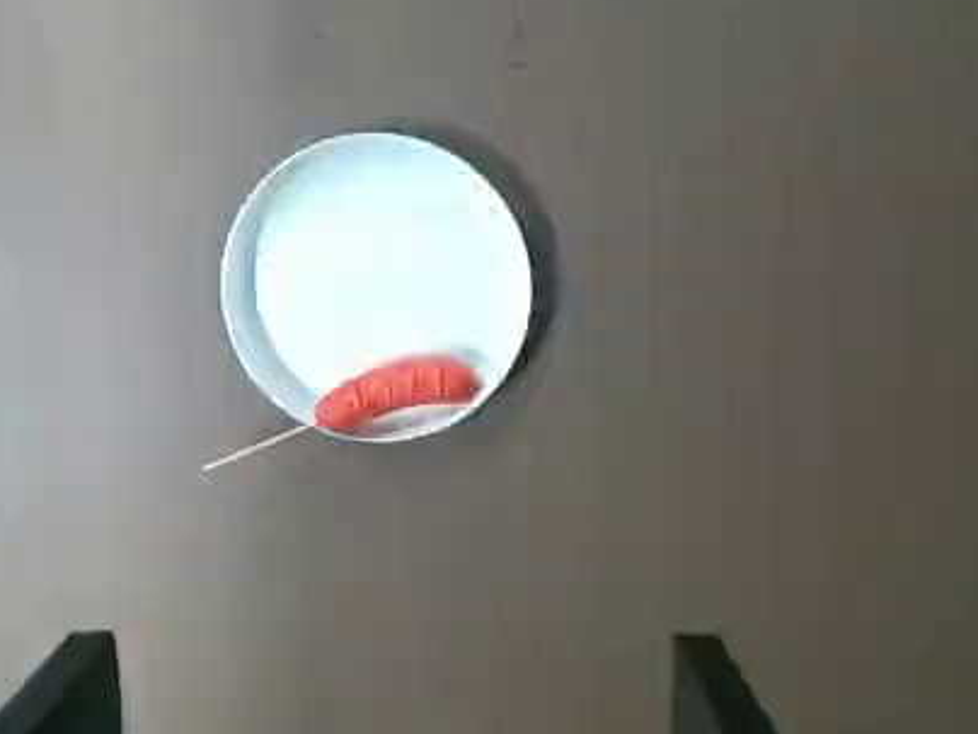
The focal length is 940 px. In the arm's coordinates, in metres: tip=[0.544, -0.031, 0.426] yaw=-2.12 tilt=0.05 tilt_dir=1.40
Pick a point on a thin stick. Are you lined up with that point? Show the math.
Thin stick: at (296, 429)
Where the gripper would land: (476, 311)
Error right in the picture ~ -0.113 m
Error up in the picture ~ -0.075 m
Picture right, in the arm's axes = (cos(yaw), sin(yaw)) = (cos(-2.12), sin(-2.12)) = (-0.522, -0.853)
Picture up, in the arm's axes = (-sin(yaw), cos(yaw)) = (0.853, -0.522)
Move = error right * picture right + error up * picture up = -0.113 * (-0.522, -0.853) + (-0.075) * (0.853, -0.522) = (-0.005, 0.136) m
Goal = tip + move = (0.544, -0.031) + (-0.005, 0.136) = (0.539, 0.105) m
Length of the move = sqrt((-0.005)**2 + 0.136**2) = 0.136 m
Lined up (within 0.02 m)? 0.136 >= 0.02, so no
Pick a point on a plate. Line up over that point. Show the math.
Plate: at (371, 250)
Where the gripper would land: (476, 311)
Error right in the picture ~ -0.063 m
Error up in the picture ~ 0.036 m
Picture right, in the arm's axes = (cos(yaw), sin(yaw)) = (cos(-2.12), sin(-2.12)) = (-0.522, -0.853)
Picture up, in the arm's axes = (-sin(yaw), cos(yaw)) = (0.853, -0.522)
Move = error right * picture right + error up * picture up = -0.063 * (-0.522, -0.853) + 0.036 * (0.853, -0.522) = (0.064, 0.035) m
Goal = tip + move = (0.544, -0.031) + (0.064, 0.035) = (0.608, 0.004) m
Length of the move = sqrt(0.064**2 + 0.035**2) = 0.073 m
Lined up before the move (within 0.02 m)? 0.073 >= 0.02, so no
